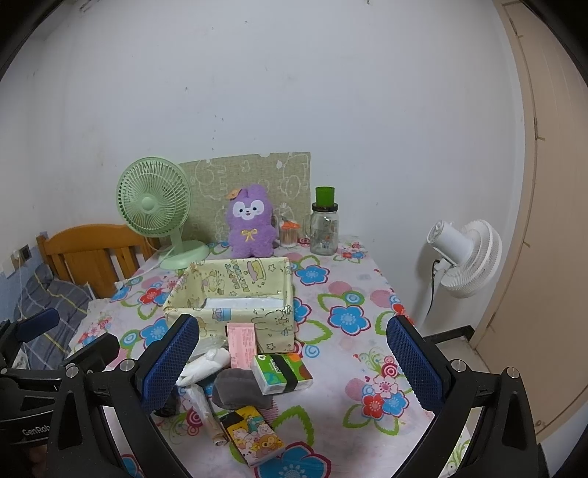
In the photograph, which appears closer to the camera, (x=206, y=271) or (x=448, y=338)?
(x=206, y=271)

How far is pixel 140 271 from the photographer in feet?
1.918

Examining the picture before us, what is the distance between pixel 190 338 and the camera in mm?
98

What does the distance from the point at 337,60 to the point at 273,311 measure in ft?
2.381

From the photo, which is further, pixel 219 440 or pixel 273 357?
pixel 273 357

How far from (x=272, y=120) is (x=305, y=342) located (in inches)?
23.67

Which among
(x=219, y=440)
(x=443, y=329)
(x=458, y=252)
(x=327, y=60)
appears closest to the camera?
(x=219, y=440)

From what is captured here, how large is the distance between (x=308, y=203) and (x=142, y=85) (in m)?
0.743

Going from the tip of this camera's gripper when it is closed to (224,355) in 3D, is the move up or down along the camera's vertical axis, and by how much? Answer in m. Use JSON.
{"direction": "down", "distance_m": 0.104}

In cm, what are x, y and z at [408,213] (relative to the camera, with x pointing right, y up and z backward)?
(41.8, 14.0, -73.4)

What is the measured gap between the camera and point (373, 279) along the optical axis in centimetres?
51.5

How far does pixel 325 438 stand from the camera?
20.3cm

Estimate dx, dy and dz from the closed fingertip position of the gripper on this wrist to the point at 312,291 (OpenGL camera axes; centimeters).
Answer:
(4.4, -4.9, -35.8)

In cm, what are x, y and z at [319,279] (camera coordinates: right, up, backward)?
(6.3, -6.5, -53.0)

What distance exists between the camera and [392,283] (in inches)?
33.75

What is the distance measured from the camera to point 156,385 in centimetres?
6.1

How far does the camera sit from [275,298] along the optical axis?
1.484ft

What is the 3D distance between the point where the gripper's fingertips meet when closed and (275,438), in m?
0.185

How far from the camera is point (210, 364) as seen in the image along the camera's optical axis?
259 mm

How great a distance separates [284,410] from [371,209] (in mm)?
658

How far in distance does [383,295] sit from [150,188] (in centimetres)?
59.3

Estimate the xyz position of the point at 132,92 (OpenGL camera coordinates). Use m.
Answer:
(-0.561, 0.562, -0.492)

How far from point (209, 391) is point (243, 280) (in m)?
0.226

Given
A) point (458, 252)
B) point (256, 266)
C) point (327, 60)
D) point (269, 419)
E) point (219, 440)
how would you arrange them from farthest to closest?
point (458, 252)
point (327, 60)
point (256, 266)
point (269, 419)
point (219, 440)

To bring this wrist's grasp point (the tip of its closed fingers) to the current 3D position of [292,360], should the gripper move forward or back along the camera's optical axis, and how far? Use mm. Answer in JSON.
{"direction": "forward", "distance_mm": 165}

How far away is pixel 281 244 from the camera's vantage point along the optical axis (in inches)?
27.51
